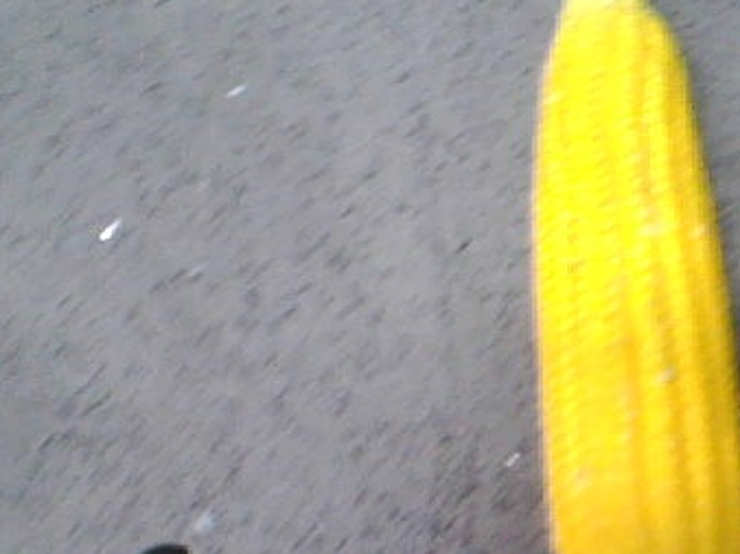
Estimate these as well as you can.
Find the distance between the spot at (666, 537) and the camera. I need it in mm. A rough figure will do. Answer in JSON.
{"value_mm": 235}
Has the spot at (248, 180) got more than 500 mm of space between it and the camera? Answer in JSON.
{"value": false}
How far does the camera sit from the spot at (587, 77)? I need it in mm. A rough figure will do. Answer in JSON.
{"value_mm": 285}
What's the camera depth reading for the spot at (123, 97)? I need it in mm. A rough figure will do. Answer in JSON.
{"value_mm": 342}
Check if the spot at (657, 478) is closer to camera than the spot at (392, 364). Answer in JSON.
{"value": true}
